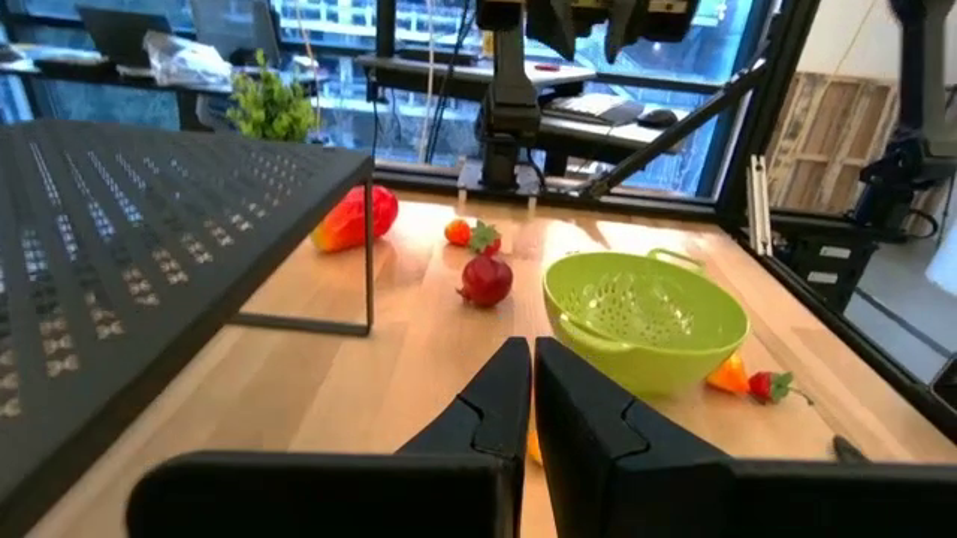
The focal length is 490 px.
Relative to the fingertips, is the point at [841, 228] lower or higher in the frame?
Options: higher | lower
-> higher
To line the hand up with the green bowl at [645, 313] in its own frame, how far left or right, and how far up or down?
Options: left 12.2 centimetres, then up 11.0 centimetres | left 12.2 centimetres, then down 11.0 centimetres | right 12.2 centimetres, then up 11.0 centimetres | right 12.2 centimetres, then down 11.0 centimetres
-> right 12.2 centimetres, then down 11.0 centimetres
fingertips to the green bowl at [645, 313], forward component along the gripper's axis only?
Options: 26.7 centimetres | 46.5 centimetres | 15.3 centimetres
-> 26.7 centimetres
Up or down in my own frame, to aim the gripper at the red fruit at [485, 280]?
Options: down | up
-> down
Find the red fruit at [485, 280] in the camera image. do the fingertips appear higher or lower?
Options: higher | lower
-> lower
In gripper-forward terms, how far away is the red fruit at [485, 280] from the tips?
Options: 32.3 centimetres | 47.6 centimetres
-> 32.3 centimetres
